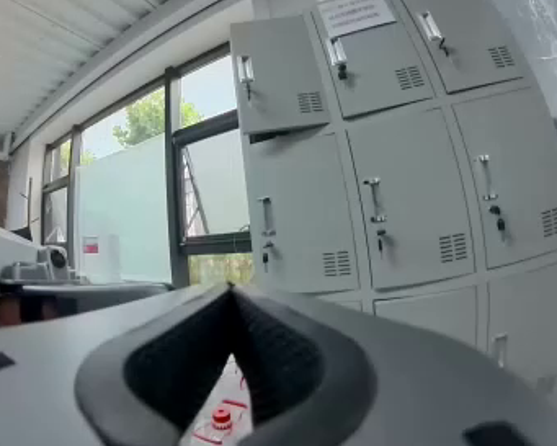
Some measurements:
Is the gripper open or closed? Closed
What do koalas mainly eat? Eucalyptus leaves
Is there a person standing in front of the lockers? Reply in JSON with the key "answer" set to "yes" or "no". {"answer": "no"}
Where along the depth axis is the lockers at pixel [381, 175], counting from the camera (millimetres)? 618 mm
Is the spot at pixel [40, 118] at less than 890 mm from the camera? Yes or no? No
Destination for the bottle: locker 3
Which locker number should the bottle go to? Locker 3
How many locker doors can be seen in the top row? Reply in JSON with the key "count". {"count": 3}
